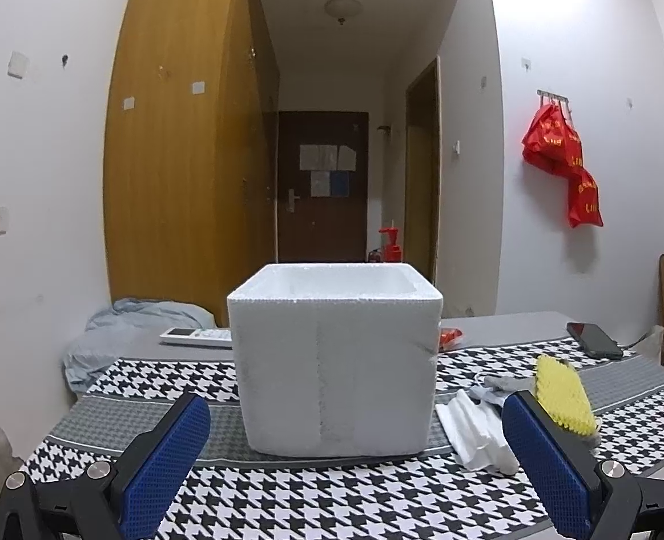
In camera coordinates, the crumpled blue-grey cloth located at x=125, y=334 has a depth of one hundred twenty-two centimetres.
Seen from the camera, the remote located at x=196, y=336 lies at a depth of fifty-eight centimetres.
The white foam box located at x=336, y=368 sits twenty-eight centimetres from the camera.
